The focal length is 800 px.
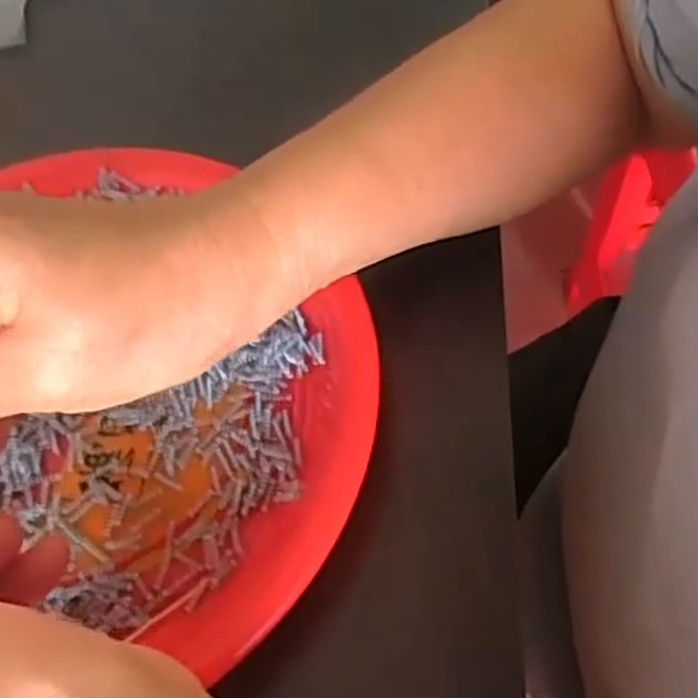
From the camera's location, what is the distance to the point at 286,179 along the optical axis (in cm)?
25.1

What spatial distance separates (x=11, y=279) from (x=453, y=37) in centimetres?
19.9

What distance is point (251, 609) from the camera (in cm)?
27.0

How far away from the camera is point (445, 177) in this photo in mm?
279

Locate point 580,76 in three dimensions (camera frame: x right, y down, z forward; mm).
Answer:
(92, -108, 301)

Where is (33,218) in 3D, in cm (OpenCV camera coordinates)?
(-7.7, -3.3, 20.5)

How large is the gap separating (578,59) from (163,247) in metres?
0.18

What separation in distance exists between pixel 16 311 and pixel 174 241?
0.143ft

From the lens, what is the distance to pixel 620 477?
1.065 feet

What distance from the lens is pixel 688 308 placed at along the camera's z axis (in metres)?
0.29

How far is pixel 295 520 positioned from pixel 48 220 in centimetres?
13.1

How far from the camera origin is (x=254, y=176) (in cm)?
25.3

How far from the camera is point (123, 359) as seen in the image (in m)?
0.21

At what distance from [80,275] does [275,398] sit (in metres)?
0.12

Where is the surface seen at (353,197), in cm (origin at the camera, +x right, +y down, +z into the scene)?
(0.2, -5.0, 25.9)

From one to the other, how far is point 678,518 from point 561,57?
17.7 centimetres

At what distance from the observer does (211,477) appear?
0.30 metres

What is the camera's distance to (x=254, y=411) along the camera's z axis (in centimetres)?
31.5
